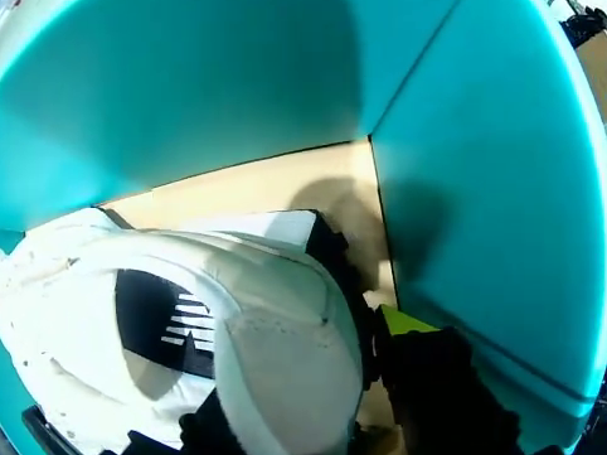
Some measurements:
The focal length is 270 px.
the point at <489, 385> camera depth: 6 cm.
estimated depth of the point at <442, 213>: 8 cm.
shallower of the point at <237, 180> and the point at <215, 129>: The point at <215, 129>.
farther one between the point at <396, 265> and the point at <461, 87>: The point at <396, 265>.
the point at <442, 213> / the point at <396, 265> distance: 7 cm.
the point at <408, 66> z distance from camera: 7 cm.
